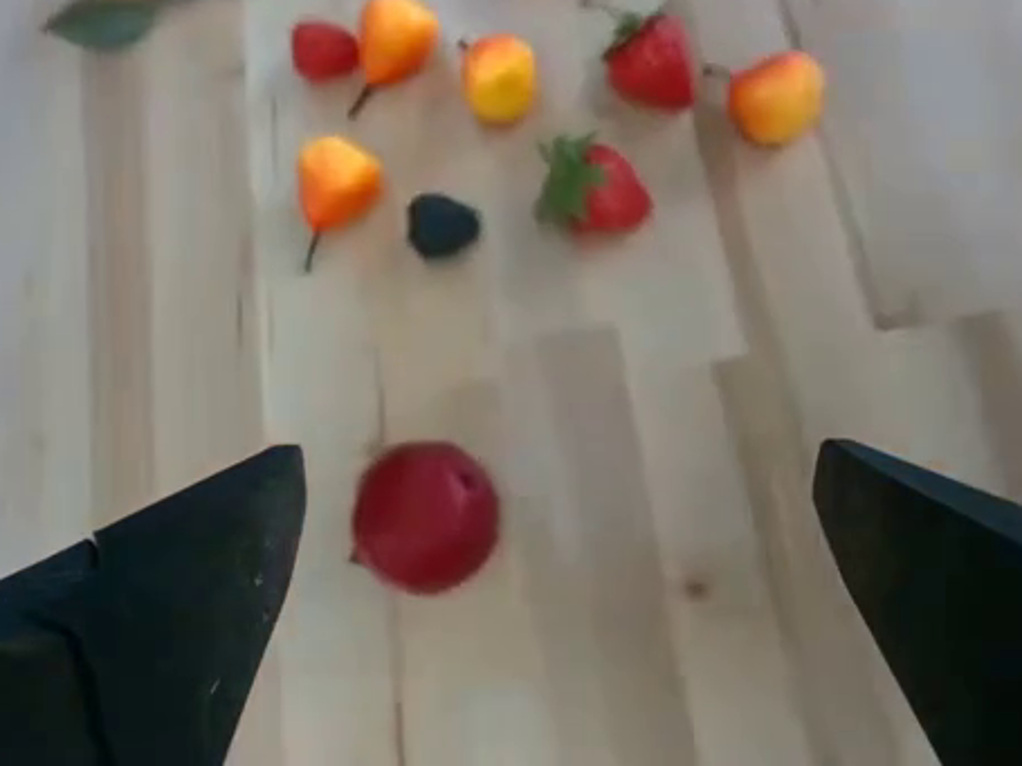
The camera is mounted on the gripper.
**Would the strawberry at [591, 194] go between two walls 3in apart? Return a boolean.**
true

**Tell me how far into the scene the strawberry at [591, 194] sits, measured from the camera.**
About 10in from the camera.

